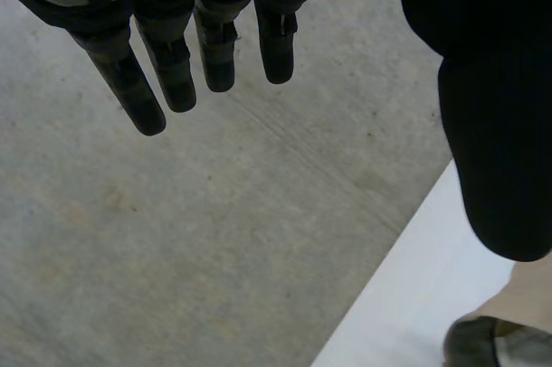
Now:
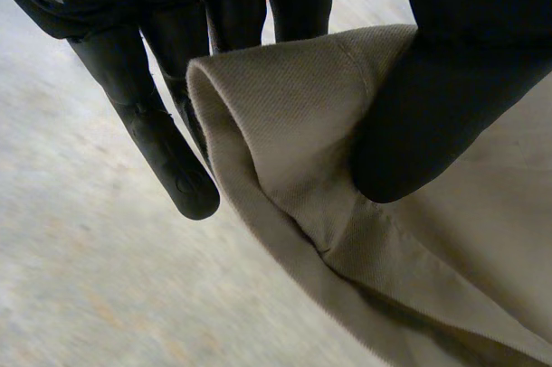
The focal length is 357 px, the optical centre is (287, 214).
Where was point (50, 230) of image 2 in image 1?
out of view
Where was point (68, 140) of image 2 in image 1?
out of view
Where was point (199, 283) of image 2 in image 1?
[89, 126]
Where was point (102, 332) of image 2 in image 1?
out of view
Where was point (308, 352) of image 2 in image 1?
[242, 199]
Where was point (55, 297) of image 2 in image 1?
out of view
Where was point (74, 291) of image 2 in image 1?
out of view
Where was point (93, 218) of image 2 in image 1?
out of view
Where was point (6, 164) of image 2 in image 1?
out of view
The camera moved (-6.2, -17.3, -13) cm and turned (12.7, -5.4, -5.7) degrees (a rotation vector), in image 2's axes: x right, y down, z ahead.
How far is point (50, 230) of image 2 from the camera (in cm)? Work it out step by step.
Match in image 1: out of view, so can't triangulate
Depth by eye ≈ 69.1 cm
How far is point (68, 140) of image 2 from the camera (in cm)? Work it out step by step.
Match in image 1: out of view, so can't triangulate
Depth by eye ≈ 74.1 cm
